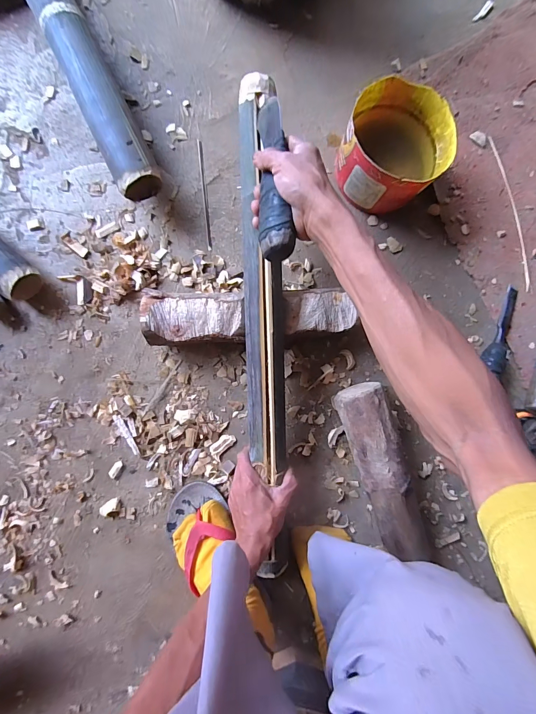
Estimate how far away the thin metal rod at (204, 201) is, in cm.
54.1
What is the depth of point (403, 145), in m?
0.473
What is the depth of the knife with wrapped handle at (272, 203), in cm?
36.3
